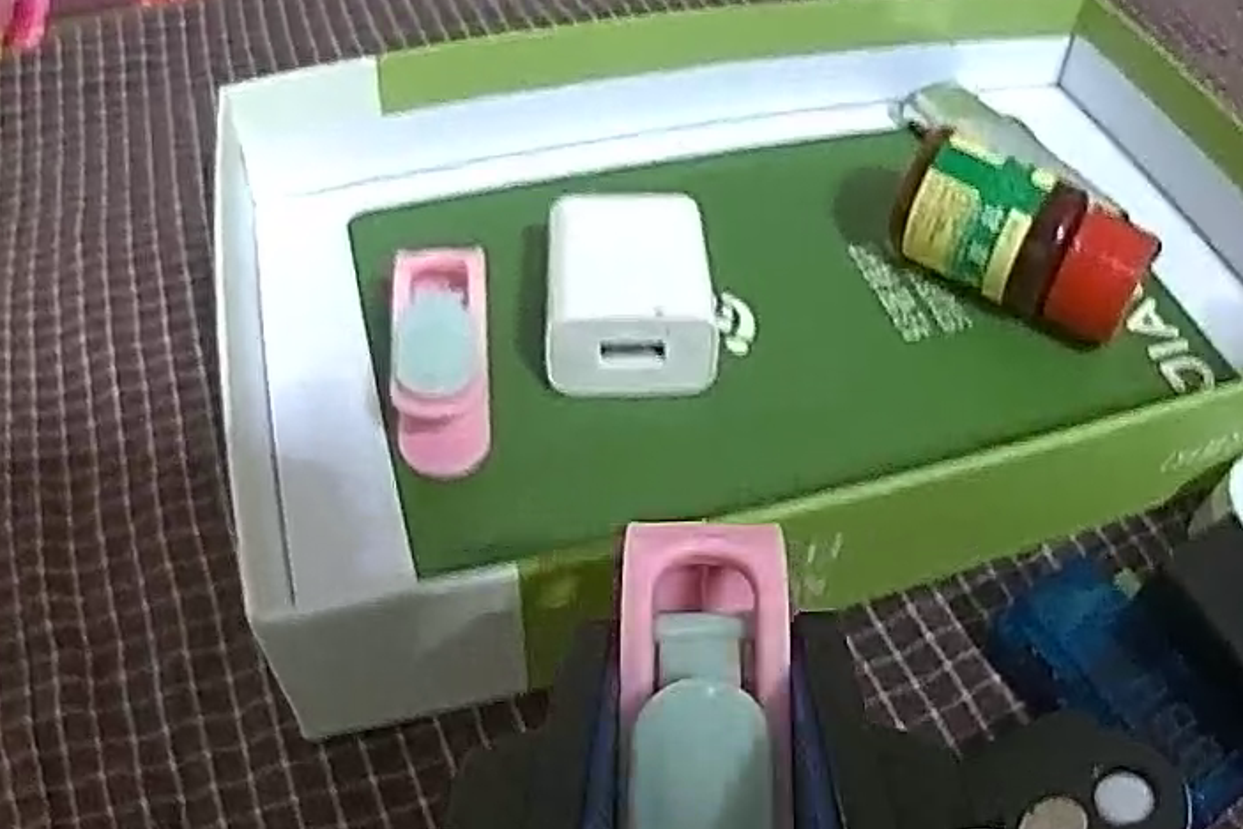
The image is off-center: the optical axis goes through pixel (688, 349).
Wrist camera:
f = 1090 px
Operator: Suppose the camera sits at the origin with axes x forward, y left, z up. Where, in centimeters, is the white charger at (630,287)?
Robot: [20.6, 1.2, 1.5]
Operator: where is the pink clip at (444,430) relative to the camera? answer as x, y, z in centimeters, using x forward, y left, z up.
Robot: [19.6, 4.5, -1.2]
